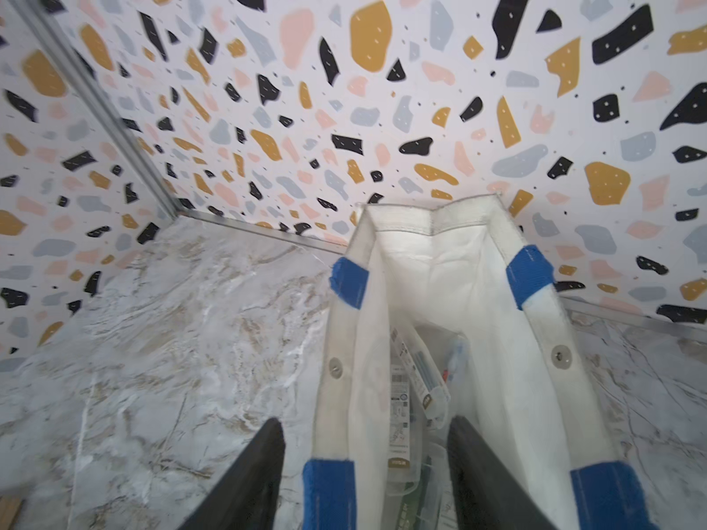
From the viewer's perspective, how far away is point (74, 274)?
0.65 meters

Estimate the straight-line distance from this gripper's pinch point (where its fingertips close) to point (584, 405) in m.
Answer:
0.15

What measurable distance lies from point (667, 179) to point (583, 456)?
325 mm

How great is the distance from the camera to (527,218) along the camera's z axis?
41.5 centimetres

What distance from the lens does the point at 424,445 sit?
33.6 centimetres

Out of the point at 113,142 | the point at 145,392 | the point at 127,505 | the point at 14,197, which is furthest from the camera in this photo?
the point at 113,142

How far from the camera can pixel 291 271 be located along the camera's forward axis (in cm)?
58.0

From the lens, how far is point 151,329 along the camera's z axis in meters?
0.54

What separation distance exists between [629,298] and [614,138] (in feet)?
0.82

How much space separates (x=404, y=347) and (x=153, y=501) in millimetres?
355

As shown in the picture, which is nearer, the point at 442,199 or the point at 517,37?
the point at 517,37

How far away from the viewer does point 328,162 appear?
1.636 feet

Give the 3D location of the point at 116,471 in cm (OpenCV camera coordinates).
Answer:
(-31.0, 25.3, 40.6)

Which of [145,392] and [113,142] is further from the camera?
[113,142]

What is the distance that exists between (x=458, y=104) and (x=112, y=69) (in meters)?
0.61

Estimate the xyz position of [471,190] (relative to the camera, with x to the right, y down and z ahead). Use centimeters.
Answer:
(17.2, -10.1, 42.3)

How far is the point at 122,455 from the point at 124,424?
42mm

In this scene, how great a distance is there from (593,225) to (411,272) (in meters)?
0.26

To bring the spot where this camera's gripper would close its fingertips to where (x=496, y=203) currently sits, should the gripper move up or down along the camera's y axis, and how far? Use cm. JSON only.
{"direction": "up", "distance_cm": 10.4}

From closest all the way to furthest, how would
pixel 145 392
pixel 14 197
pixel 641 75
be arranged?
1. pixel 641 75
2. pixel 145 392
3. pixel 14 197

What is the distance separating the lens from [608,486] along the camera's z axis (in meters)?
0.14

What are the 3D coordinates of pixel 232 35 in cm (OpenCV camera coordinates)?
(-16.5, -29.4, 41.3)

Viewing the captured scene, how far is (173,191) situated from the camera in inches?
29.91

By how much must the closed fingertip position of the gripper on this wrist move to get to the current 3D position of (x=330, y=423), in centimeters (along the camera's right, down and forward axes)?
(-1.9, 4.6, 9.8)

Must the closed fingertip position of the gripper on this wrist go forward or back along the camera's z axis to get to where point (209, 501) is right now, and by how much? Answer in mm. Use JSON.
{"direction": "back", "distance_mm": 31}

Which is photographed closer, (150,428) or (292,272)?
(150,428)

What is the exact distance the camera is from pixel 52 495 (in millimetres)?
401
